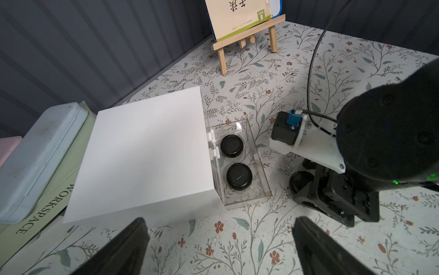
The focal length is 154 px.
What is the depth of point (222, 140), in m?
0.332
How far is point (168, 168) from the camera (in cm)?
17.5
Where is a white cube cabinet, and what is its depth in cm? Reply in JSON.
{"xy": [147, 155], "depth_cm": 18.8}
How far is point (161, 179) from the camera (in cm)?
17.0
